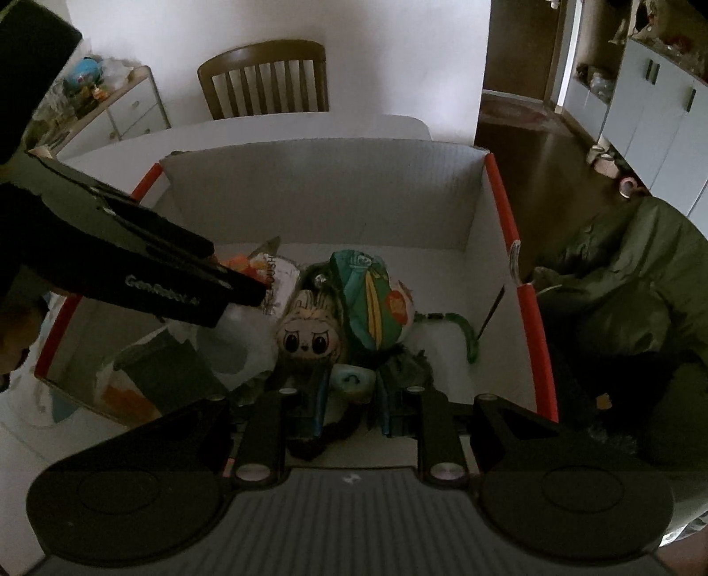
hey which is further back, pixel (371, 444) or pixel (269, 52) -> Pixel (269, 52).
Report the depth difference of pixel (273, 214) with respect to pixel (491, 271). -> 8.0 cm.
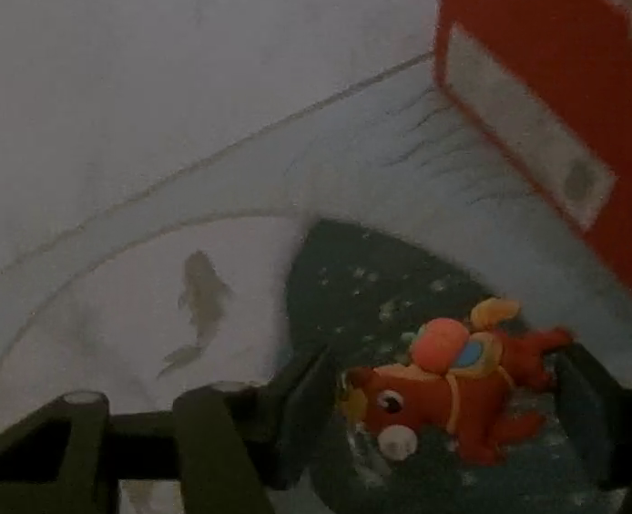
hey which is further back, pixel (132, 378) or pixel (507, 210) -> Pixel (507, 210).
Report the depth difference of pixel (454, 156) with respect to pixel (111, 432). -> 21.4 cm.
